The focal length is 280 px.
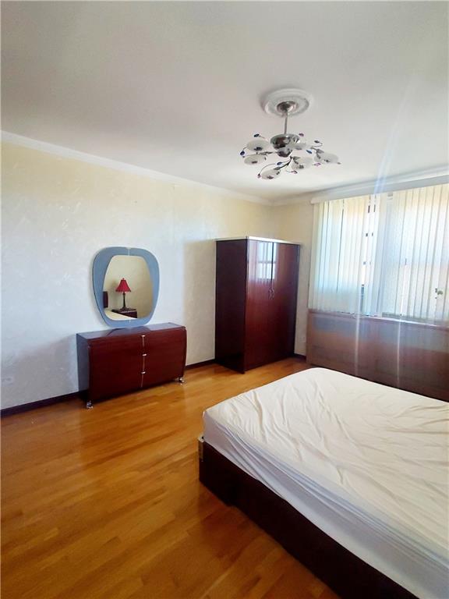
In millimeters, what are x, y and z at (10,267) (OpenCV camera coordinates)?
(-1960, -289, 2605)

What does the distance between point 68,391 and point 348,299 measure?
11.9 ft

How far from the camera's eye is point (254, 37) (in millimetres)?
1381

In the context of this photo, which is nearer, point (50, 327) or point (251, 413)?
point (251, 413)

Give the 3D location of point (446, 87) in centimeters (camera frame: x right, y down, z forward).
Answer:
(135, -129, 174)

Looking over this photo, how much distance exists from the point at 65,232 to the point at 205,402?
2281 millimetres

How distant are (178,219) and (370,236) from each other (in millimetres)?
2500

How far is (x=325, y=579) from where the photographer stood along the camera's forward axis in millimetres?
1291

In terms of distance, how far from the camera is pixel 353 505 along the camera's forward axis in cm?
117

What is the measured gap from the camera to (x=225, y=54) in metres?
1.50

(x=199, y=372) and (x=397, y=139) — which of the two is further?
(x=199, y=372)

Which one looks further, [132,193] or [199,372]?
[199,372]

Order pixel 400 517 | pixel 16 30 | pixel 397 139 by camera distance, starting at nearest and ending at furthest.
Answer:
pixel 400 517
pixel 16 30
pixel 397 139

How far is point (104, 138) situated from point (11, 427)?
2.69 meters

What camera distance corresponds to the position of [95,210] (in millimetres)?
3055

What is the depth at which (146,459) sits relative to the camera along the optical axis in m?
2.13

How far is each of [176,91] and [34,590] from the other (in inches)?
107

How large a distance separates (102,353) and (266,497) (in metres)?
2.05

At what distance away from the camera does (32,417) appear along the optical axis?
2.68 metres

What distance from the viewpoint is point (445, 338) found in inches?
123

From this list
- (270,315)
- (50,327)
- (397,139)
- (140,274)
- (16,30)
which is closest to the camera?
(16,30)

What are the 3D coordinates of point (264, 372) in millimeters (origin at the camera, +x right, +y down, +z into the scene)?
(559, 1014, 3959)

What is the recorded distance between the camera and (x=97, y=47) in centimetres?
148
